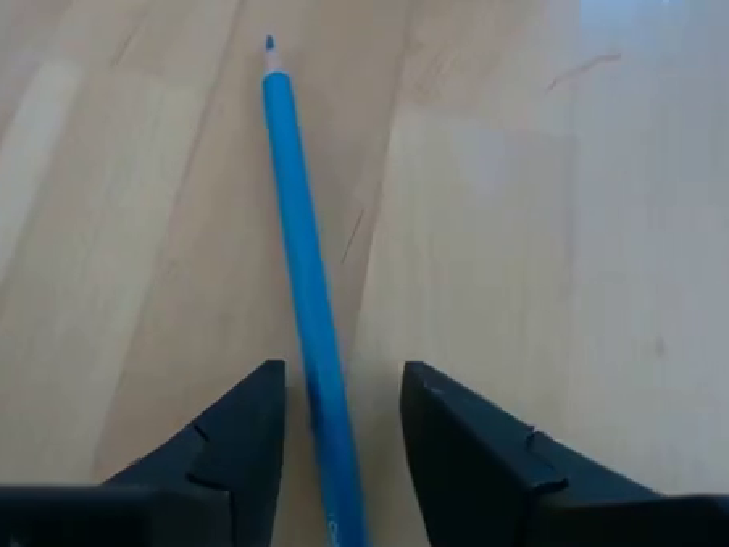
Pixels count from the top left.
What's the spacing between the jaw tips and the blue pencil near (307, 307)? Reply in plain English.
The blue pencil near (307, 307) sits 0.7 inches from the gripper's fingertips.
